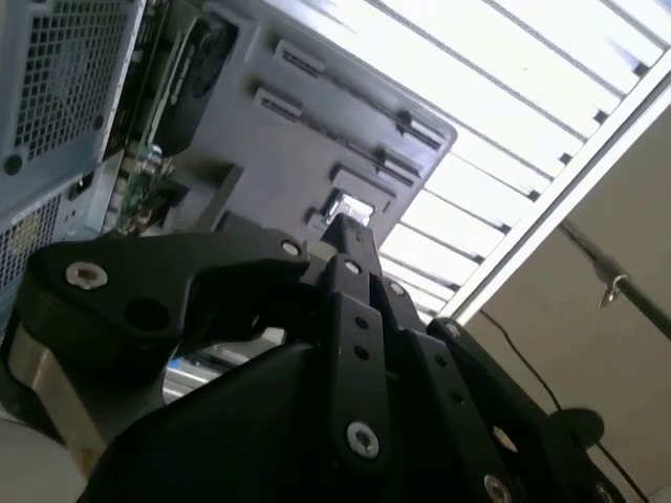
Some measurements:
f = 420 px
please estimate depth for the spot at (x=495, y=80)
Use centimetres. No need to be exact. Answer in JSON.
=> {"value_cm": 32}
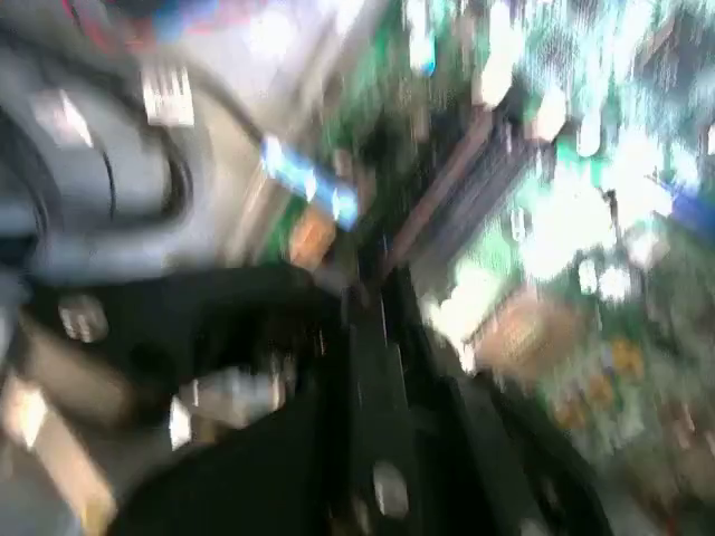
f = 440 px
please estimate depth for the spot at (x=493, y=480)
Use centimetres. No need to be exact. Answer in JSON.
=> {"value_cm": 7}
